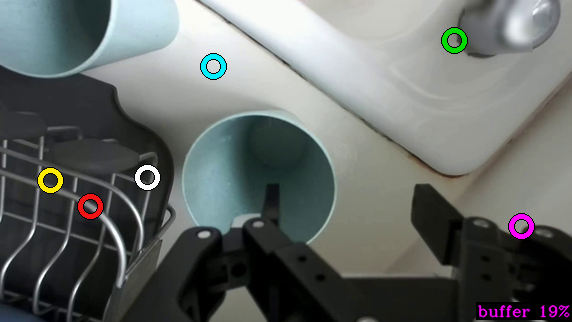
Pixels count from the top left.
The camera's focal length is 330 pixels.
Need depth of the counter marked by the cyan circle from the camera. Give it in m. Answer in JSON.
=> {"estimate_m": 0.284}
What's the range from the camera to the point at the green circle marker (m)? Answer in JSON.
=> {"estimate_m": 0.264}
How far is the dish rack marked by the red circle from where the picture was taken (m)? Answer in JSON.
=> {"estimate_m": 0.206}
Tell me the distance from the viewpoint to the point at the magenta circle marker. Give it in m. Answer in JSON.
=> {"estimate_m": 0.245}
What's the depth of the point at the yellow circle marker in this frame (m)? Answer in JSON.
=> {"estimate_m": 0.283}
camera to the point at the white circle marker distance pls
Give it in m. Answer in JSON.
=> {"estimate_m": 0.286}
